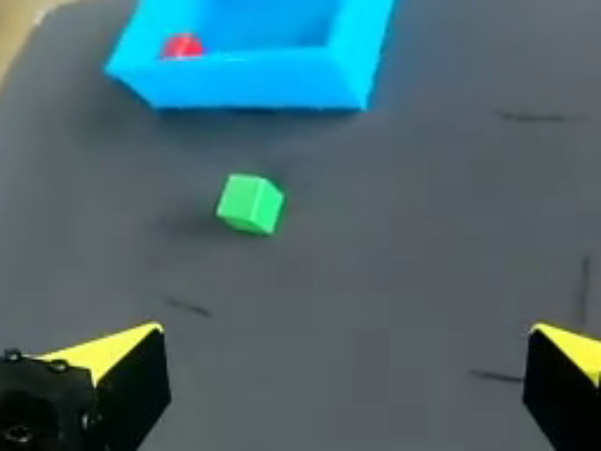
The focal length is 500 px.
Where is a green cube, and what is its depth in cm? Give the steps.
Location: (252, 203)
Endpoints: (223, 195), (277, 213)
Apparent size = √((277 − 223)² + (213 − 195)²) = 57 px
Real size ≈ 3.8 cm
Depth = focal length × real size ÷ apparent size = 500 × 3.8 ÷ 57 = 33.3 cm
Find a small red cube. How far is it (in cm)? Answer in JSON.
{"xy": [184, 43], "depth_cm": 42.4}
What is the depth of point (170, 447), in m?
0.286
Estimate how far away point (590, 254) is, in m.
0.259
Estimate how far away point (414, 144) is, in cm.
33.4
